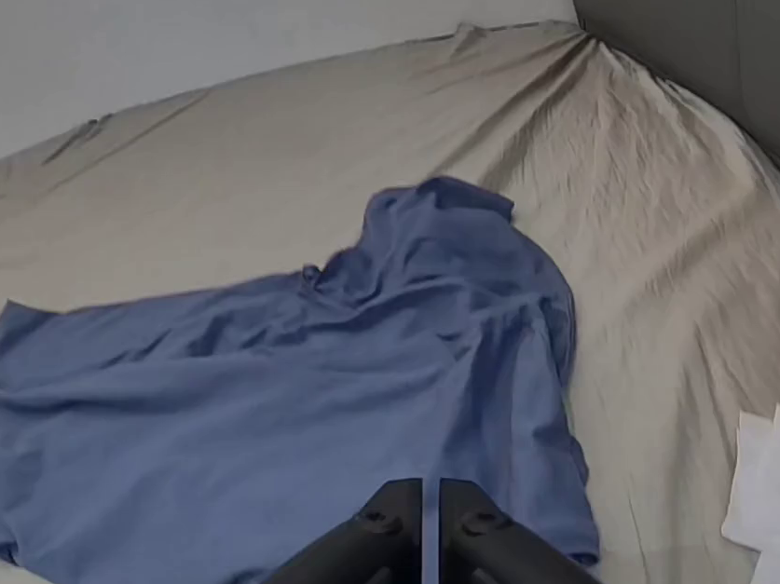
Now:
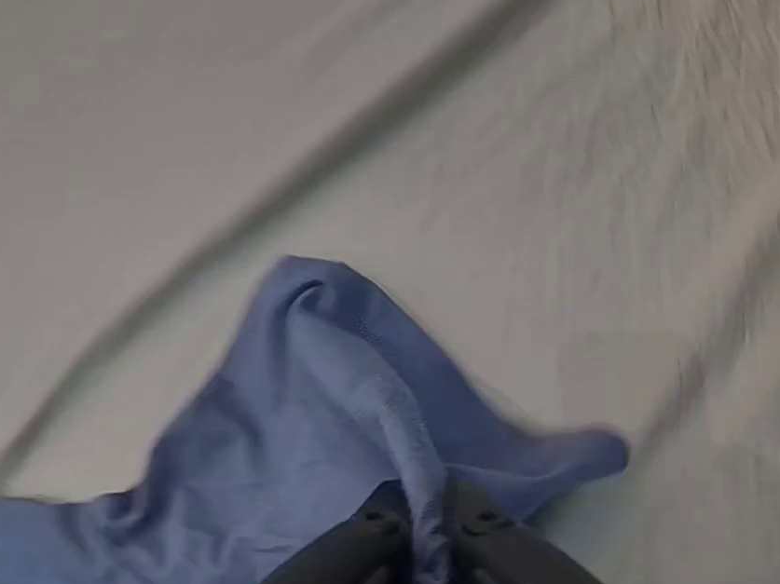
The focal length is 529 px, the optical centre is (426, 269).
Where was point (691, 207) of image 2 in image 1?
[593, 291]
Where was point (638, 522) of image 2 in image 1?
[585, 442]
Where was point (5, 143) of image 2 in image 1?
[124, 310]
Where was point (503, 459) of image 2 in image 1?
[501, 422]
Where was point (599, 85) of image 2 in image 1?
[533, 238]
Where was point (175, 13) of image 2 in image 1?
[245, 223]
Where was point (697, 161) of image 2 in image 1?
[595, 267]
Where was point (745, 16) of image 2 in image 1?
[627, 175]
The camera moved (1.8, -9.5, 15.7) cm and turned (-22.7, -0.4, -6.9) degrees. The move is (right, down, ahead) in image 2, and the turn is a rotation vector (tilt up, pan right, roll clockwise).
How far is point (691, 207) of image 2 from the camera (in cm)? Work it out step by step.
In image 1: (593, 291)
Lens distortion: too large to triangulate
Depth by eye: about 22.3 cm
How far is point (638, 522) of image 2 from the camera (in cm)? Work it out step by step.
In image 1: (585, 442)
Lens distortion: too large to triangulate
Depth by eye: about 15.9 cm
